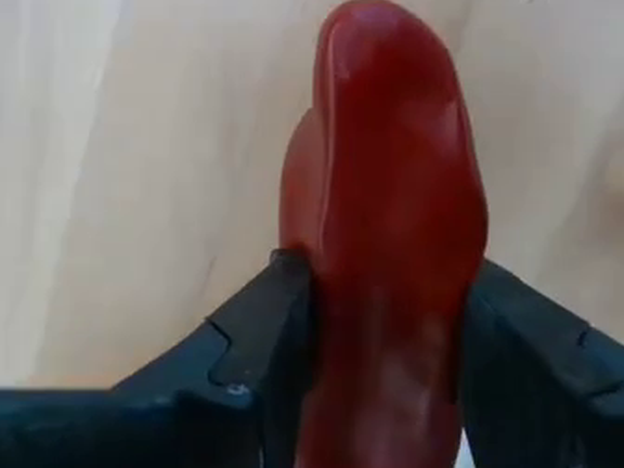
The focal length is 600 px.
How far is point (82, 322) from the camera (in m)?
0.197
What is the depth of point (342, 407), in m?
0.093
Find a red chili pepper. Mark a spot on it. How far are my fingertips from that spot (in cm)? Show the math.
Where the fingertips would meet: at (373, 286), depth: about 11.0 cm
Red chili pepper: at (387, 194), depth: about 9.1 cm
Ahead = object depth - fingertip depth = 9.1 - 11.0 = -1.9 cm
Right of the fingertips: about 0.0 cm
Down from the fingertips: about -1.7 cm
Total distance = sqrt(ahead^2 + right^2 + down^2) = sqrt((-1.9)^2 + 0.0^2 + (-1.7)^2) = 2.5 cm
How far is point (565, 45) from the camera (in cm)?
16.0
